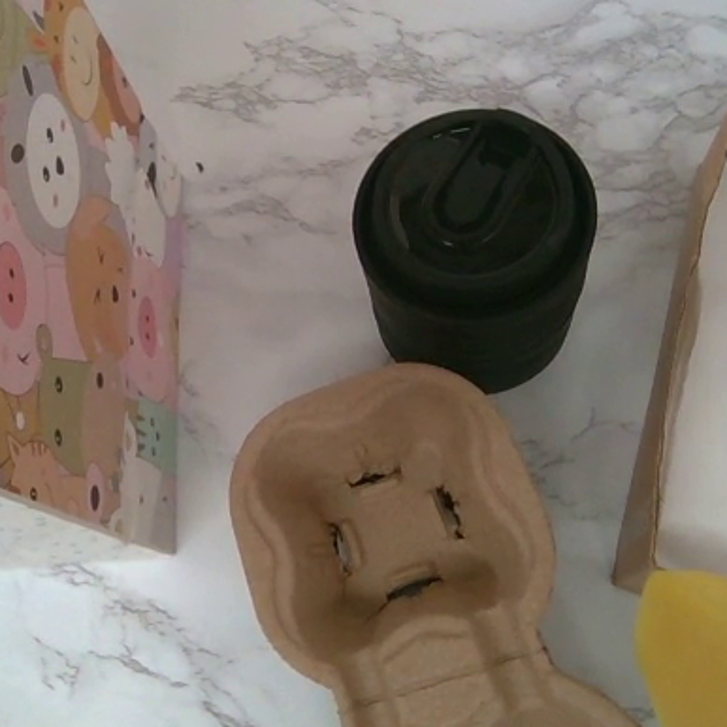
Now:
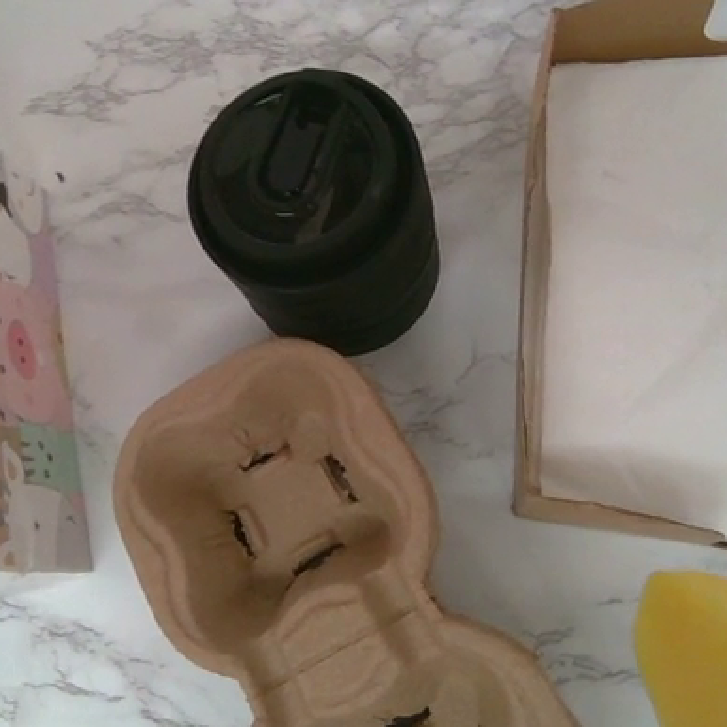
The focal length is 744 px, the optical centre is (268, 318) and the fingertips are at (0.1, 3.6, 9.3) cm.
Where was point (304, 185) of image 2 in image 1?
[481, 219]
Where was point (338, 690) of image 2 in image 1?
[435, 721]
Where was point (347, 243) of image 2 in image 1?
[512, 284]
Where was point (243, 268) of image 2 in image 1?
[398, 288]
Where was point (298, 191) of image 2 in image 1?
[473, 224]
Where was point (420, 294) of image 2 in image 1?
[551, 349]
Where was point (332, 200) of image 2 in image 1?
[502, 240]
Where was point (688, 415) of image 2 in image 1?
out of view
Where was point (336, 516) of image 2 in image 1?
[439, 549]
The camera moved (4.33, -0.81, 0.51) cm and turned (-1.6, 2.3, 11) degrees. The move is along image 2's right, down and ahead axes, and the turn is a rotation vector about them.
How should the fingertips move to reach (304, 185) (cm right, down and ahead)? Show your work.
Match in image 1: (481, 219)
Lens distortion: small
Without the rotation = (481, 219) rotated by (1.6, -2.3, -11) degrees = (426, 163)
Parallax in x = 426 - 304 = 122 px
Pixels from centre = 426 - 268 = 158 px
Depth = (focal length * move right - pixels from centre * move ahead) / parallax = (744 * 4.33 - 158 * 0.51) / 122 = (3221.52 - 80.58) / 122 = 3140.94 / 122 = 25.7 cm
Right of the camera = (x - centre x) * depth / focal length = (304 - 268) * 25.7 / 744 = 1.2 cm
Down from the camera = (y - centre y) * depth / focal length = (185 - 318) * 25.7 / 744 = -4.6 cm
From the fingertips = (right, down, depth) - fingertips = (1.2, -4.6, 25.7) - (0.1, 3.6, 9.3) = (1.1, -8.2, 16.4) cm
Between the fingers? no
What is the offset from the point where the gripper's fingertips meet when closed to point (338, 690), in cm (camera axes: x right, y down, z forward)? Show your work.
Match in image 1: (435, 721)
Lens distortion: small
Without the rotation = (435, 721) rotated by (1.6, -2.3, -11) degrees = (472, 656)
Parallax in x = 472 - 338 = 134 px
Pixels from centre = 472 - 268 = 204 px
Depth = (focal length * move right - pixels from centre * move ahead) / parallax = (744 * 4.33 - 204 * 0.51) / 134 = (3221.52 - 104.04) / 134 = 3117.48 / 134 = 23.3 cm
Right of the camera = (x - centre x) * depth / focal length = (338 - 268) * 23.3 / 744 = 2.2 cm
Down from the camera = (y - centre y) * depth / focal length = (690 - 318) * 23.3 / 744 = 11.7 cm
From the fingertips = (right, down, depth) - fingertips = (2.2, 11.7, 23.3) - (0.1, 3.6, 9.3) = (2.1, 8.1, 14.0) cm
Between the fingers? no
